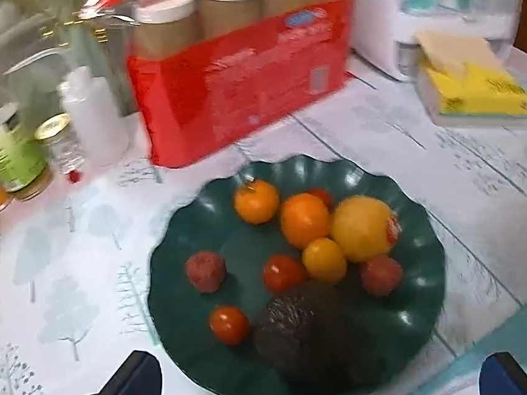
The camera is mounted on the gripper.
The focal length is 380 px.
**Question:** Say someone nudges the yellow fruit at (365, 223) straight toward the middle of the picture. Would it slide left or right?
(A) left
(B) right
**Answer:** A

**Question:** If the green wavy plate at (399, 324) were knocked straight sideways toward the closer of the photo's left and right edges, which edge would it head for, left or right?
(A) left
(B) right
**Answer:** B

**Question:** Should the operator aim the camera further right or left to frame the yellow fruit at (365, 223) in the middle?
(A) left
(B) right
**Answer:** B

**Question:** Sorting by position in the frame with the highest in the image listed first, which of the avocado or the yellow fruit at (365, 223) comes first?
(A) the avocado
(B) the yellow fruit
**Answer:** B

